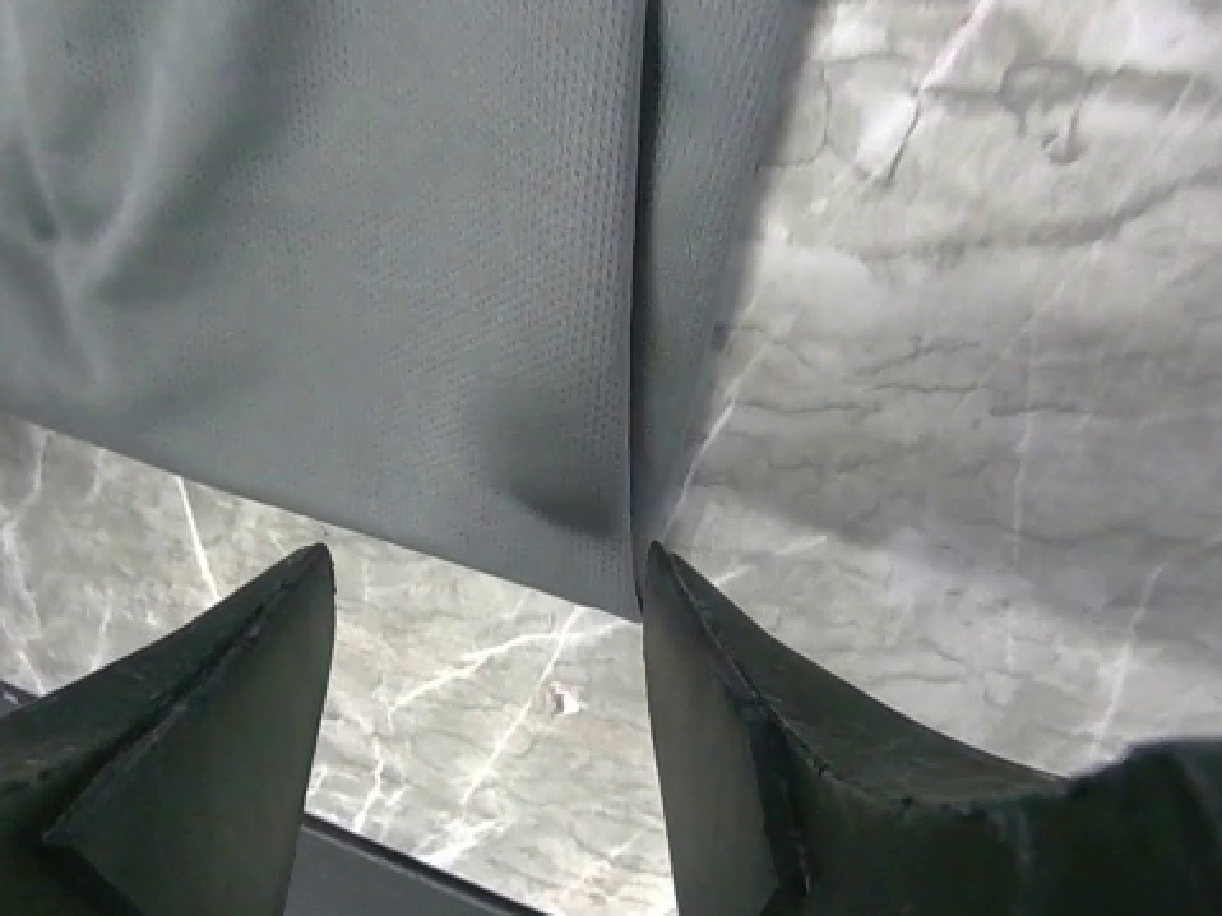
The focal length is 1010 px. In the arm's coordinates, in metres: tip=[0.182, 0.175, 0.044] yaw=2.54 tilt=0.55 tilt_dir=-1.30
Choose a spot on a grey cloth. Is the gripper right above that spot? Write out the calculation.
Grey cloth: at (309, 174)
Where the gripper would land: (557, 486)
Error right in the picture ≈ -0.046 m
Error up in the picture ≈ 0.047 m
Picture right, in the arm's axes = (cos(yaw), sin(yaw)) = (cos(2.54), sin(2.54)) = (-0.824, 0.566)
Picture up, in the arm's axes = (-sin(yaw), cos(yaw)) = (-0.566, -0.824)
Move = error right × picture right + error up × picture up = -0.046 × (-0.824, 0.566) + 0.047 × (-0.566, -0.824) = (0.011, -0.065) m
New position = tip + move = (0.182, 0.175) + (0.011, -0.065) = (0.193, 0.110) m
Length of the move = √(0.011² + (-0.065)²) = 0.066 m
Lined up (within 0.02 m)? 0.066 ≥ 0.02, so no
